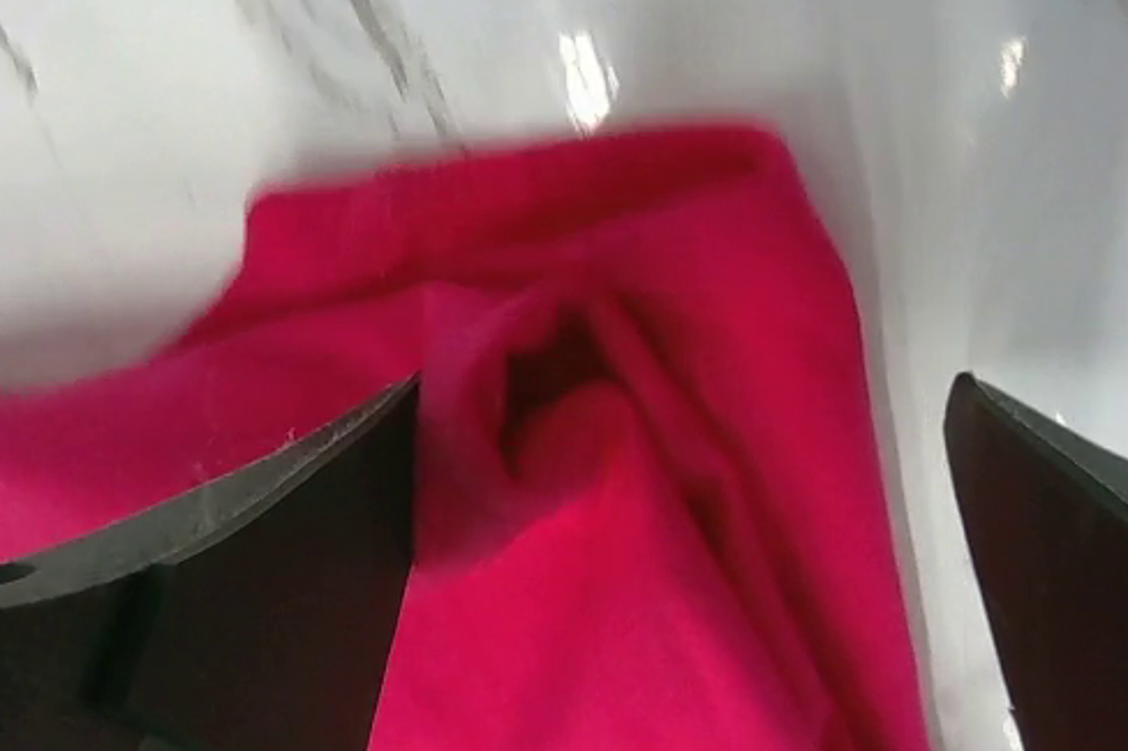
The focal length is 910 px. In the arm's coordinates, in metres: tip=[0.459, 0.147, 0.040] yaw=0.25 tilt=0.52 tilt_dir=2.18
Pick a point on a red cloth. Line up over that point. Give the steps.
Red cloth: at (650, 636)
Where the gripper would land: (705, 369)
Error right in the image: about -0.008 m
Error up in the image: about -0.048 m
Image right, in the arm's axes = (cos(yaw), sin(yaw)) = (cos(0.25), sin(0.25)) = (0.969, 0.247)
Image up, in the arm's axes = (-sin(yaw), cos(yaw)) = (-0.247, 0.969)
Move = error right * image right + error up * image up = -0.008 * (0.969, 0.247) + (-0.048) * (-0.247, 0.969) = (0.004, -0.048) m
Target = tip + move = (0.459, 0.147) + (0.004, -0.048) = (0.463, 0.099) m
Length of the move = sqrt(0.004^2 + (-0.048)^2) = 0.048 m
Lined up before the move (within 0.02 m)? 0.048 >= 0.02, so no
